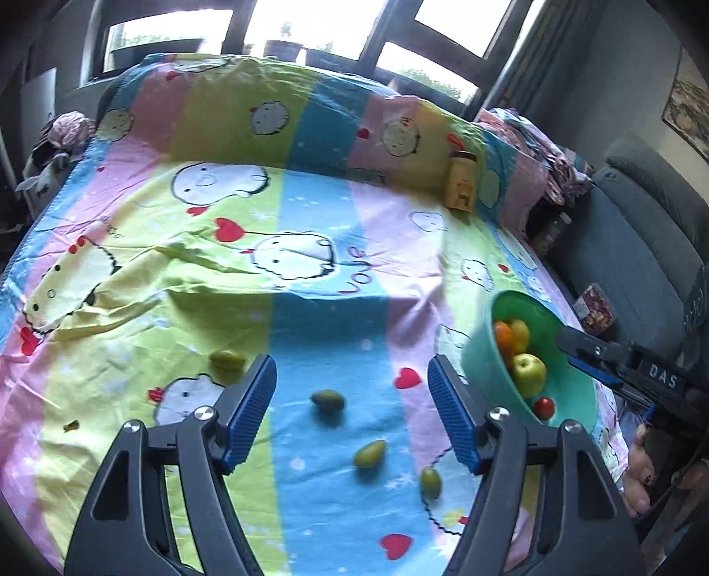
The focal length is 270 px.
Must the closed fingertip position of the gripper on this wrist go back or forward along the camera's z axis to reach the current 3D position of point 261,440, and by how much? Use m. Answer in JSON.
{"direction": "forward", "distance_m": 0.051}

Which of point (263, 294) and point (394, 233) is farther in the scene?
point (394, 233)

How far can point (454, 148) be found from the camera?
0.544m

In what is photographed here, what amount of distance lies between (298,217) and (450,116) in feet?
1.595

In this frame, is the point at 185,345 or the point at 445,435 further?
the point at 445,435

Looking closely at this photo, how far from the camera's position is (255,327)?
0.770 ft

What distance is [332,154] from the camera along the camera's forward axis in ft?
1.664

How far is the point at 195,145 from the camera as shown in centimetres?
39.4

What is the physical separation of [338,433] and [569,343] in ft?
0.631

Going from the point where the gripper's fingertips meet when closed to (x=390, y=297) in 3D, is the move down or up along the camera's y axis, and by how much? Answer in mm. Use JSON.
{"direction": "up", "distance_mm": 27}

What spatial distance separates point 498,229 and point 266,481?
0.728m

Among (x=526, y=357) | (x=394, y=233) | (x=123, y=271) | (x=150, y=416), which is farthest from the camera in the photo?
(x=394, y=233)

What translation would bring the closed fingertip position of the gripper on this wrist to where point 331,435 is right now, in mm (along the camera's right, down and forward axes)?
(-20, 86, 71)

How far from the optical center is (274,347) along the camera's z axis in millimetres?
238

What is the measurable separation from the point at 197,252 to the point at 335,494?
0.267 m

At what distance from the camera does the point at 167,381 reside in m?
0.163

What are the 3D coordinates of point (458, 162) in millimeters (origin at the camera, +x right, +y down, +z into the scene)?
(230, -287, 532)

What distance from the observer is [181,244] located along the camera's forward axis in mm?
248

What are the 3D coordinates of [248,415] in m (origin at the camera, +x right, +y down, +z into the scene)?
(-0.037, 0.044, 0.082)

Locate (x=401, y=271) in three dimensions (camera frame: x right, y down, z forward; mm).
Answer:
(60, -24, 352)

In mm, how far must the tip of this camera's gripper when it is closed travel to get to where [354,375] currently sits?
126

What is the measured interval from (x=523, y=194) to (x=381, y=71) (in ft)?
2.884

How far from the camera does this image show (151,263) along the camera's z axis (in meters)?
0.224

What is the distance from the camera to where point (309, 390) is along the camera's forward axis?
0.739 ft

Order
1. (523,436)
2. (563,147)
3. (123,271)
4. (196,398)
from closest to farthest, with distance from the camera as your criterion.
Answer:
(523,436)
(196,398)
(123,271)
(563,147)

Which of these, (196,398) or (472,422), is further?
(196,398)

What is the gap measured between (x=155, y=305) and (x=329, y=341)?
170 millimetres
